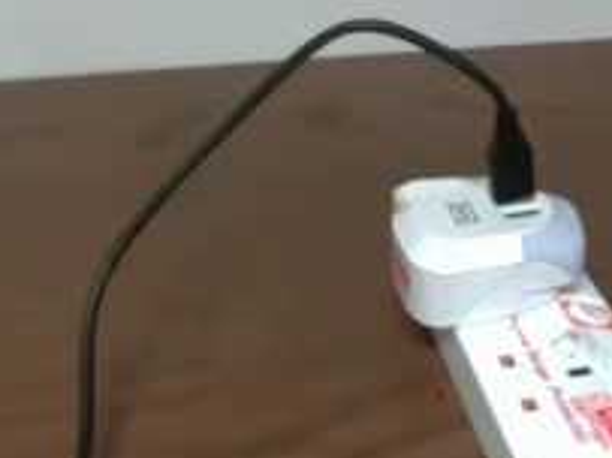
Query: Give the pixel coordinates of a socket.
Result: (577, 426)
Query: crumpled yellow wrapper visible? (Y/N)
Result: N
